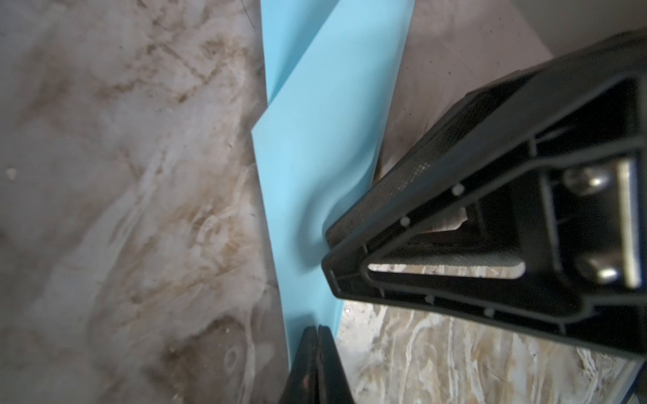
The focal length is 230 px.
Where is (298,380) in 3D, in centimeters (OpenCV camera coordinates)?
(-0.6, 4.6, 6.6)

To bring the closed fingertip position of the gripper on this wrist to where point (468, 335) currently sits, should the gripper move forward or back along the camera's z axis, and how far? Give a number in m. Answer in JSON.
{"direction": "forward", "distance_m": 0.031}

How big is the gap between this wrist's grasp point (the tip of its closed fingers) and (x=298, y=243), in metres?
0.04

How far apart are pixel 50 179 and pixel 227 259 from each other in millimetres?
61

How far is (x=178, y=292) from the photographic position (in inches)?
3.30

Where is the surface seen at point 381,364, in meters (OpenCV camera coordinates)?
(0.030, 0.068, 0.108)

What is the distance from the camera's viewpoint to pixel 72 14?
0.08 metres

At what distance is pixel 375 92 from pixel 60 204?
131 mm

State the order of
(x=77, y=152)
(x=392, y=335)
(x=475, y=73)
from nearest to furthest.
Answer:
1. (x=77, y=152)
2. (x=392, y=335)
3. (x=475, y=73)

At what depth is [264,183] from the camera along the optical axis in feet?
0.31

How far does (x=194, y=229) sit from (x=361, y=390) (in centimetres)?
9.9

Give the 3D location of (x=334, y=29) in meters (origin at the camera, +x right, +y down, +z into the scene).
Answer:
(0.008, -0.080, 0.106)

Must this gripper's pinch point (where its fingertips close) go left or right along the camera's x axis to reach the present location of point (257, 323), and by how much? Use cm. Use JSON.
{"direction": "left", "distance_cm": 2.4}

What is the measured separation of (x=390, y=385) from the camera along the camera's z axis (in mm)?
109

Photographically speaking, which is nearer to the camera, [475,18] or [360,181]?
[360,181]

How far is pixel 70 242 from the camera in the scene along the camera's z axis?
7.5cm

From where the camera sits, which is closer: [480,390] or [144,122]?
[144,122]

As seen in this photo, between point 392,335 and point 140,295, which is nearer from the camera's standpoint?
point 140,295

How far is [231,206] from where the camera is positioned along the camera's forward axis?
3.57 inches

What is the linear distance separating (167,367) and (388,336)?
0.09 metres

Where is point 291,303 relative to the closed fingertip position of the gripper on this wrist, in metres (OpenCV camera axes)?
(-0.010, -0.015, 0.001)

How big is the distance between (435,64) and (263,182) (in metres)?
0.11

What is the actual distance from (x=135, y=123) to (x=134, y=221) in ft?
0.11

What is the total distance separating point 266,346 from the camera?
0.304 feet

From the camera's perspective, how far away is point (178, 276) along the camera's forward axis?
8.4 centimetres

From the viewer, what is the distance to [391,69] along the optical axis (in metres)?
0.12

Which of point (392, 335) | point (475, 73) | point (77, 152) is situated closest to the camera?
point (77, 152)
